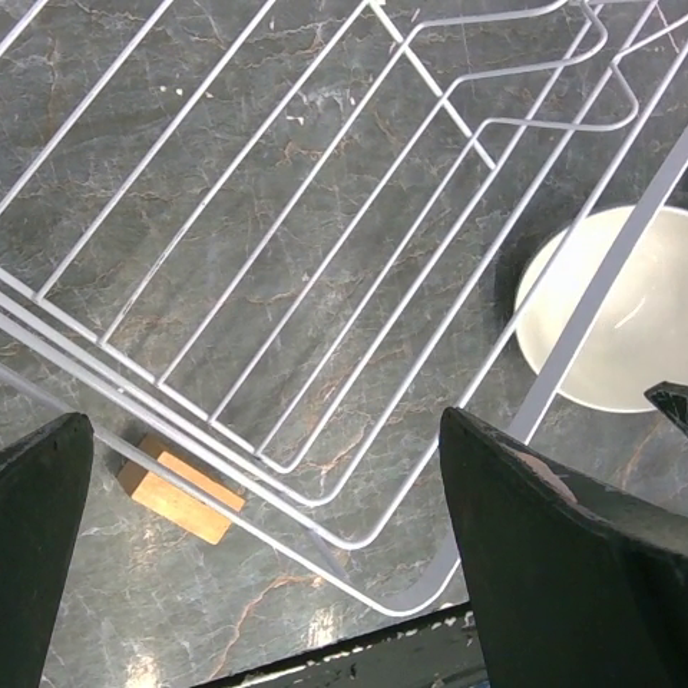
The rack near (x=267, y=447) sits 169 mm from the gripper's fingertips.
